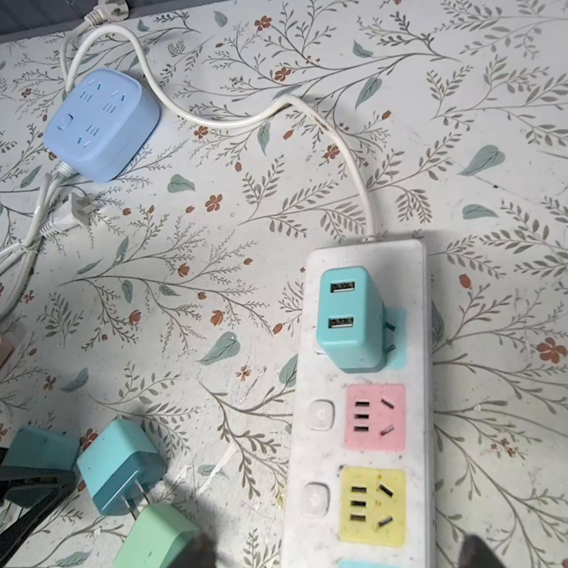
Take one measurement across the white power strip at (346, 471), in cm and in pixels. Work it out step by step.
Real size ≈ 7.8 cm
Edges: (289, 471), (432, 471)
Apparent size = 432 − 289 = 143 px
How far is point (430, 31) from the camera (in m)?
0.352
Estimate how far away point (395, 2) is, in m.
0.375
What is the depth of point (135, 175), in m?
0.401
